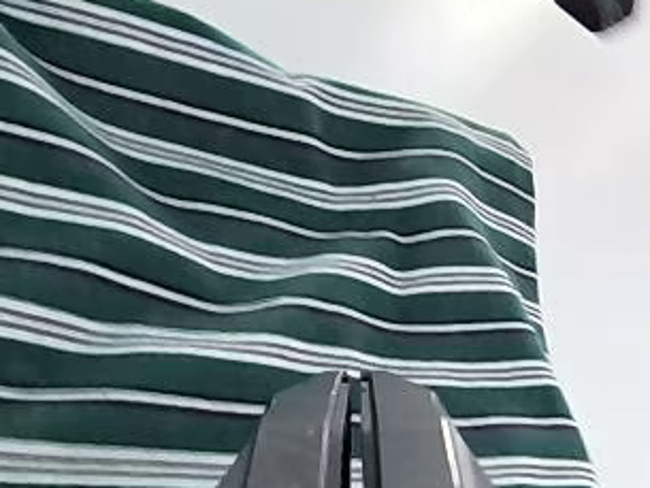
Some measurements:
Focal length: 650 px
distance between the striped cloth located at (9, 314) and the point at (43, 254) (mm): 19
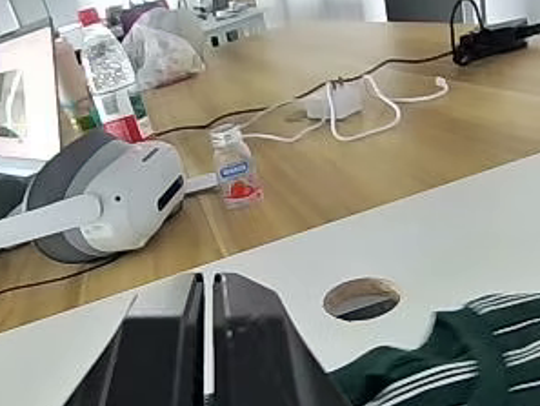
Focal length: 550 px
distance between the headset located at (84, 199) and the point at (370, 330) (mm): 272
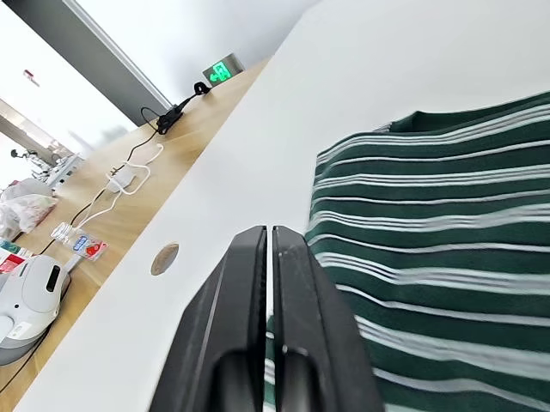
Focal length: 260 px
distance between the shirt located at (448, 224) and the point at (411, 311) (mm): 59
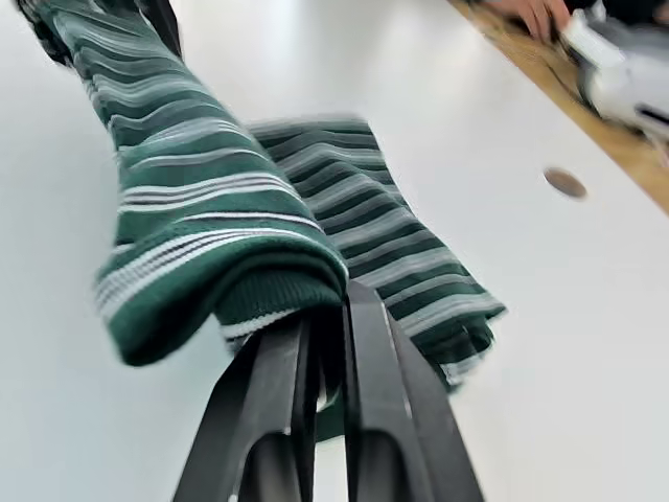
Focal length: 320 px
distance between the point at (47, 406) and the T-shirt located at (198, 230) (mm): 135
